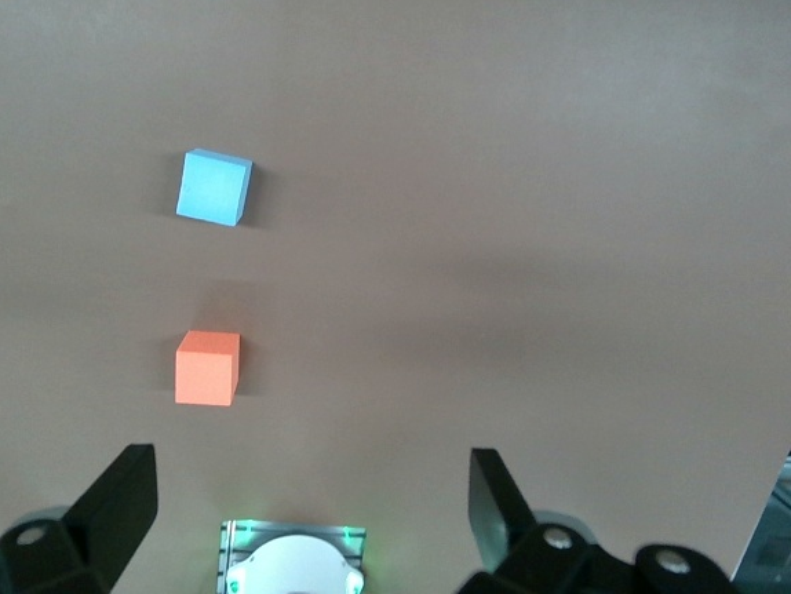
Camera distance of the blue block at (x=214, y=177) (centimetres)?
52.2
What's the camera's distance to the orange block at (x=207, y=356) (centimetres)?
58.0
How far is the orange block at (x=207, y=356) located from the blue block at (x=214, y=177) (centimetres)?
19.6
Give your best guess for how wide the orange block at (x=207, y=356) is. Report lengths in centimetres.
6.7
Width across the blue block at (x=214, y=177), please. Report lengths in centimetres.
6.1
